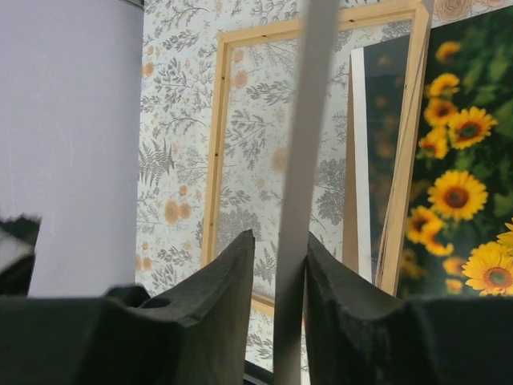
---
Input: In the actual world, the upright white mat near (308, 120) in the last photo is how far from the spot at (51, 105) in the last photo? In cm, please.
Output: About 70 centimetres, straight-line.
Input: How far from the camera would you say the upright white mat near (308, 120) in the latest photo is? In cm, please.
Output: 12 centimetres from the camera.
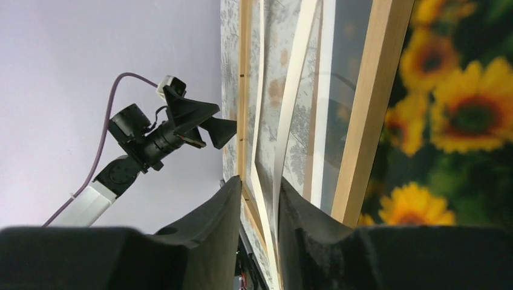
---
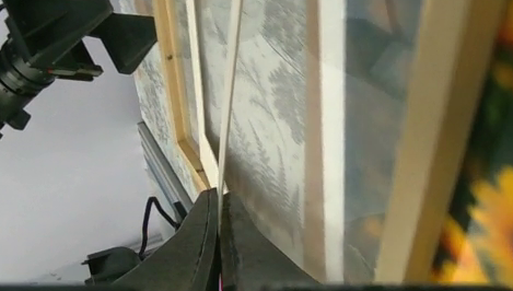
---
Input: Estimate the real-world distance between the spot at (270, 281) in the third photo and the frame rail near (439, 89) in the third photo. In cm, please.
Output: Somewhere around 10 centimetres.
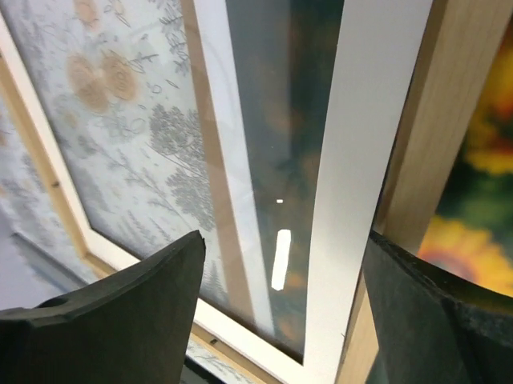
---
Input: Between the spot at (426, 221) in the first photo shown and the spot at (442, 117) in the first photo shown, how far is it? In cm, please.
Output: Roughly 12 centimetres.
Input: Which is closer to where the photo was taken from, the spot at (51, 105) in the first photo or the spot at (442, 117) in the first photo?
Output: Going with the spot at (442, 117) in the first photo.
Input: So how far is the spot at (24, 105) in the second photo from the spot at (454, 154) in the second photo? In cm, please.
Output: That's roughly 84 centimetres.
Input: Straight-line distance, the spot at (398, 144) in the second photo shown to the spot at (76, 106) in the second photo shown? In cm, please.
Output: Roughly 75 centimetres in a straight line.
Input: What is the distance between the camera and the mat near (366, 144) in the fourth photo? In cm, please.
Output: That's 13 centimetres.
